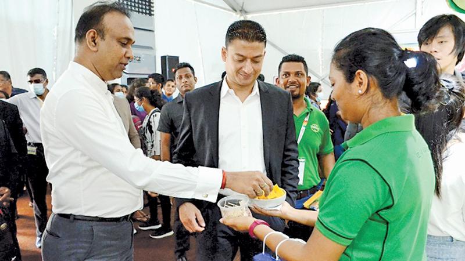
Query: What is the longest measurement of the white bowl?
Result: 0.15 m
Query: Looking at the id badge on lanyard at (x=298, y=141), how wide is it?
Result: 0.09 m
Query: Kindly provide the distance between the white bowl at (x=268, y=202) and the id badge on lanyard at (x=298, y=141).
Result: 0.79 m
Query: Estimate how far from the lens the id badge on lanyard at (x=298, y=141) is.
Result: 2.47 m
